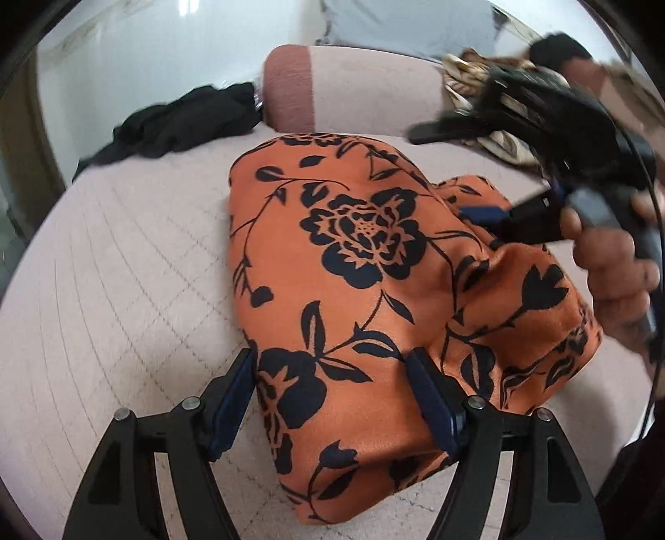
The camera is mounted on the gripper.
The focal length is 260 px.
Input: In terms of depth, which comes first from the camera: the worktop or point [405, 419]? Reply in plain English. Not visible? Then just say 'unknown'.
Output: unknown
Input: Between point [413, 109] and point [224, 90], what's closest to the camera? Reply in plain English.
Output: Between point [413, 109] and point [224, 90], the one more in the foreground is point [224, 90].
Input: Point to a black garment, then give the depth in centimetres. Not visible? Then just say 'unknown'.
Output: [183, 124], 37.0cm
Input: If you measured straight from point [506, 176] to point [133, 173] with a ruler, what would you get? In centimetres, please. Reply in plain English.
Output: Straight-line distance, point [506, 176] to point [133, 173]: 72.4cm.
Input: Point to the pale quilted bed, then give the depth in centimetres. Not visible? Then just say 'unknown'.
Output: [125, 266], 19.1cm
